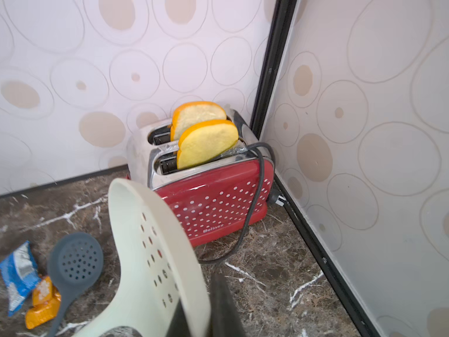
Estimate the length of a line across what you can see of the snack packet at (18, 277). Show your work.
Physical span ~ 6.1 cm
Edges: (4, 281), (37, 274)
Span in pixels = sqrt((37 - 4)**2 + (281 - 274)**2) = 34 px
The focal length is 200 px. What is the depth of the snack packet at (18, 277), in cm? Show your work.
Distance from the camera = focal length * physical span / span in pixels = 200 * 6.1 / 34 = 35.9 cm
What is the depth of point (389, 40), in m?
0.26
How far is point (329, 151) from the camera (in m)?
0.40
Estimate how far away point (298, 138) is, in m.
0.47
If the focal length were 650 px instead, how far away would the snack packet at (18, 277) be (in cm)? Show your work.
Distance from the camera = focal length * physical span / span in pixels = 650 * 6.1 / 34 = 116.6 cm
